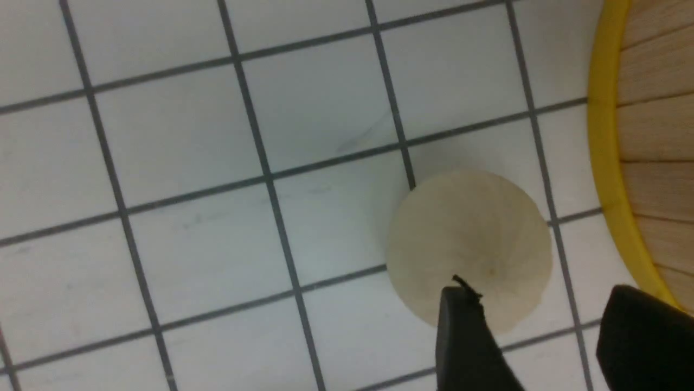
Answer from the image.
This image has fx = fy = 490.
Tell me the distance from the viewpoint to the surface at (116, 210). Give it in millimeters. I'd say 160 mm.
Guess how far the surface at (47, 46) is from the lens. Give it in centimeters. It's 15.4 cm away.
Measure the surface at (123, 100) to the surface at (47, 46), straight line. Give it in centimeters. About 2.8 cm.
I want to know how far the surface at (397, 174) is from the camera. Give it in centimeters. Roughly 17.0 cm from the viewpoint.
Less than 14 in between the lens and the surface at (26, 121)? yes
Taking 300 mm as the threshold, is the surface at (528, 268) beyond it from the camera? no
